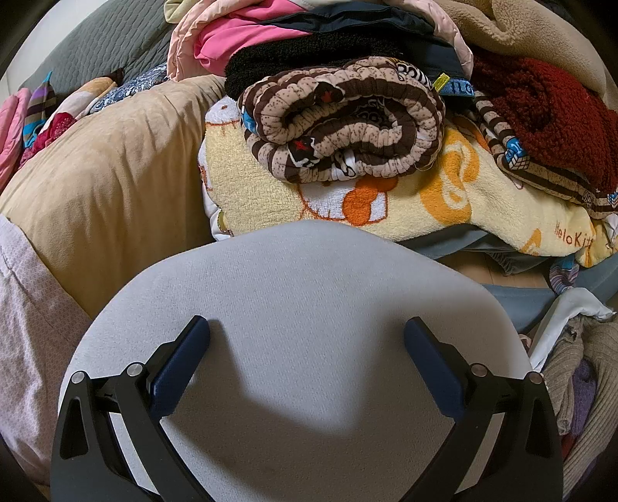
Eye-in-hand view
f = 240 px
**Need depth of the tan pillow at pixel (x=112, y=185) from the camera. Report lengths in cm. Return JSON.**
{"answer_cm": 17.8}

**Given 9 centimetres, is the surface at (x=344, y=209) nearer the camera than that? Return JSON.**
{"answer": false}

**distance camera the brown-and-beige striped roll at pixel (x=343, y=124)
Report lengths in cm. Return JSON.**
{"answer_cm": 16.1}

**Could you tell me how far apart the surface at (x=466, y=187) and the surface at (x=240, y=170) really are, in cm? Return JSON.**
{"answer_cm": 22.4}

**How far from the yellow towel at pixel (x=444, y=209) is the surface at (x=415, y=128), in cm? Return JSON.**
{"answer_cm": 7.7}

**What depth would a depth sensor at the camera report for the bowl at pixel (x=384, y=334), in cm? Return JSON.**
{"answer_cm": null}

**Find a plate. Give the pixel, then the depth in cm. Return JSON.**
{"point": null, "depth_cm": null}

